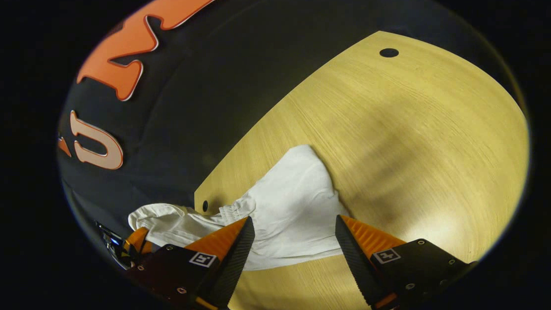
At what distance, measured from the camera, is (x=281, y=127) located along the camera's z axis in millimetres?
434

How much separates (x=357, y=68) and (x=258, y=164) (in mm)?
408

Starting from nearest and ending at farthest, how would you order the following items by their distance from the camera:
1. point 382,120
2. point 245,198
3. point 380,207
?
point 380,207
point 382,120
point 245,198

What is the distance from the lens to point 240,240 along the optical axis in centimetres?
10.3

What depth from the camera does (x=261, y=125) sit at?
50.9cm

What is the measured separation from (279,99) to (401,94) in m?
0.36

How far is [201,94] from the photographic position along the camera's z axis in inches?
14.19

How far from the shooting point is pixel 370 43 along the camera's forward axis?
0.30 metres

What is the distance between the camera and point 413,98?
189mm

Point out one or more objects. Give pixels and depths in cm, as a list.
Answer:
- bench [393,143]: 20.4 cm

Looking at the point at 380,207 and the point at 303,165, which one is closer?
the point at 380,207

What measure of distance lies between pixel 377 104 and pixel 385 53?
215 millimetres

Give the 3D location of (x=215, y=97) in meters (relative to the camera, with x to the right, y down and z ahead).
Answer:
(-0.167, -0.175, 0.386)

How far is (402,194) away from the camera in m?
0.17

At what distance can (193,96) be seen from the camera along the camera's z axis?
1.163 feet

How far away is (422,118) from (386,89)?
110 mm

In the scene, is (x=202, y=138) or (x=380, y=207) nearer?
(x=380, y=207)

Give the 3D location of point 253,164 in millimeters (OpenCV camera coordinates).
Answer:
(-64, 31, 467)
